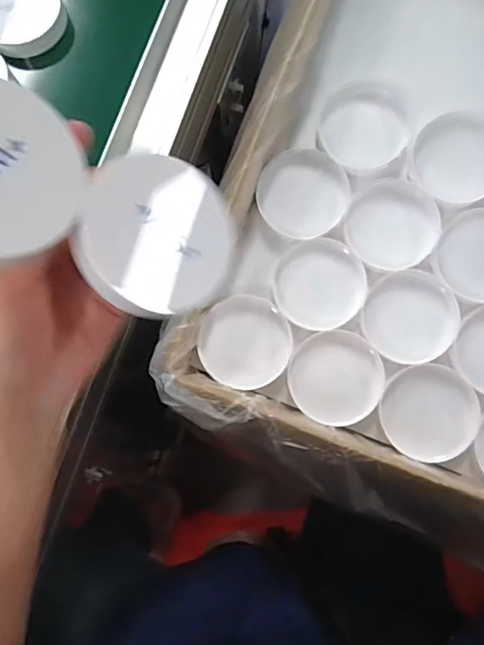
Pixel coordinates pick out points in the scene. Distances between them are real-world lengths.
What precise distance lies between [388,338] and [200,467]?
27.75 inches

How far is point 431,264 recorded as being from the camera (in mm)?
421

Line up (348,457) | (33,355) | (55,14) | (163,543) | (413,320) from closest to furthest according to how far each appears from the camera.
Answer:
(33,355), (348,457), (413,320), (55,14), (163,543)

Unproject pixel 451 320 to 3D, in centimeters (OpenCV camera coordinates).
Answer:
(17.3, -0.2, 41.0)

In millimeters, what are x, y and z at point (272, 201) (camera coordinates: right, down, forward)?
(26, -104, 428)

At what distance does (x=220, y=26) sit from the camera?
465mm

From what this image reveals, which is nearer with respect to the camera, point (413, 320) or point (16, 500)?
point (16, 500)

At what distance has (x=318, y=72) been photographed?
450 millimetres

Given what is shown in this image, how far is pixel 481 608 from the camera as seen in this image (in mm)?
515

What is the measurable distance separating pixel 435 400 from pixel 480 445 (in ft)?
0.16

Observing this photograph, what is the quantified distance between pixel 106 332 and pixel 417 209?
28.8cm

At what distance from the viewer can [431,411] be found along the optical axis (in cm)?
41.3

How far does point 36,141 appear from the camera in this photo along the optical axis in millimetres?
211

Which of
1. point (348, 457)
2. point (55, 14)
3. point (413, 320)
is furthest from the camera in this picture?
point (55, 14)

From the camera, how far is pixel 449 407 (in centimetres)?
40.8

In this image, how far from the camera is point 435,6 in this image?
460mm

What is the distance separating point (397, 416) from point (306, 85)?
30.1 cm

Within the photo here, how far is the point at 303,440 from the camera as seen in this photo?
373 mm

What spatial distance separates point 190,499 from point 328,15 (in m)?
0.89

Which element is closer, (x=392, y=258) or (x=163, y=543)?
(x=392, y=258)

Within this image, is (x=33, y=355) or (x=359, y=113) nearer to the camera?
(x=33, y=355)

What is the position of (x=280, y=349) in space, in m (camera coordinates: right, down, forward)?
(0.033, 0.023, 0.427)

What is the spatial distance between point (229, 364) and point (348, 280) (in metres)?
0.12
